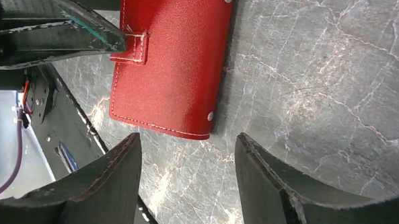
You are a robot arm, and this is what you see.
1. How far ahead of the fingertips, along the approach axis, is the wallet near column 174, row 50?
around 2.3 in
